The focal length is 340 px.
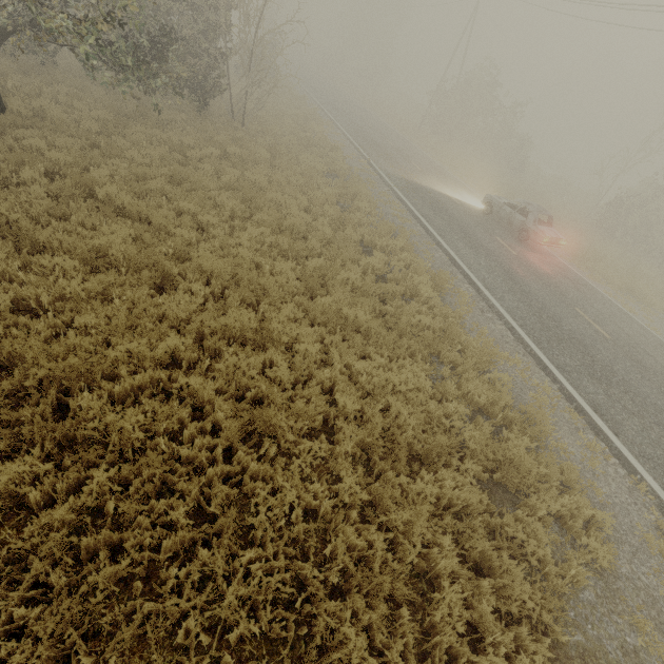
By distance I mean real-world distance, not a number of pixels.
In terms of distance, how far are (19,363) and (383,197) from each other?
14.4 m

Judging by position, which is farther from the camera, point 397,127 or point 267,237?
point 397,127

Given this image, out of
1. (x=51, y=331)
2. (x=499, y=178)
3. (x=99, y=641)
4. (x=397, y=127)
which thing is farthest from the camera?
(x=397, y=127)

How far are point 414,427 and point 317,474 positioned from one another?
6.37 feet

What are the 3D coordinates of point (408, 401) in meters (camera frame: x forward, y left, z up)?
(6.40, -1.45, -1.31)

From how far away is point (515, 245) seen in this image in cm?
1519

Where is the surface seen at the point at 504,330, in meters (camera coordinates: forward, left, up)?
(9.54, -4.86, 0.04)

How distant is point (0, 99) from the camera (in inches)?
382

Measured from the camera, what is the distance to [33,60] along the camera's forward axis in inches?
577

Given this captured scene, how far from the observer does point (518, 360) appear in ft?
27.7

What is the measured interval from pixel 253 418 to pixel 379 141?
24469mm

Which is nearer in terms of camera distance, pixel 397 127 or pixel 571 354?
pixel 571 354

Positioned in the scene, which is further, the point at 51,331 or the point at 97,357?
the point at 51,331

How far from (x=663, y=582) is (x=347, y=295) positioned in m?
7.33

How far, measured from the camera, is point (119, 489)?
3.86 meters

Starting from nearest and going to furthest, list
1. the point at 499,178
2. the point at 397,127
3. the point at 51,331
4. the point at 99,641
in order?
1. the point at 99,641
2. the point at 51,331
3. the point at 499,178
4. the point at 397,127

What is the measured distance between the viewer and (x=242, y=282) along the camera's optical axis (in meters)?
7.26

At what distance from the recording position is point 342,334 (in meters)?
7.38

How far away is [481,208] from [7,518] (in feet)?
68.3

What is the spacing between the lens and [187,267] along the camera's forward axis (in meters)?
7.24

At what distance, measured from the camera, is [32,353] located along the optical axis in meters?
4.38

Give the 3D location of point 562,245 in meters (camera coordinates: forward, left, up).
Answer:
(15.49, -10.52, 3.97)
